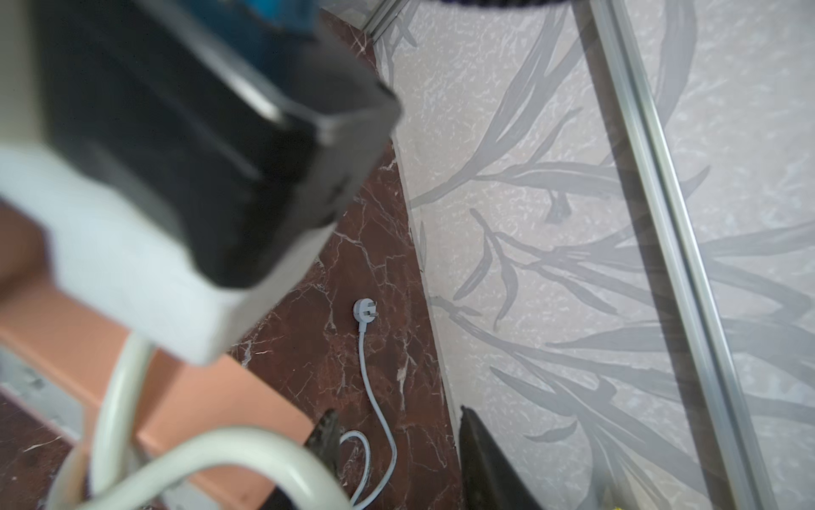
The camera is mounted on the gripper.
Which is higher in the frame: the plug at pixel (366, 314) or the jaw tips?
The plug at pixel (366, 314) is higher in the frame.
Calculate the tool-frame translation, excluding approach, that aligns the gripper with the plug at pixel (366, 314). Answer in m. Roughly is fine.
Shift 0.05 meters to the left and 0.19 meters down.
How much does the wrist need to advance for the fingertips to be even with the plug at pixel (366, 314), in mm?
307 millimeters ahead.
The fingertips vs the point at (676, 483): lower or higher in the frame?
In the frame, the fingertips appear higher than the point at (676, 483).
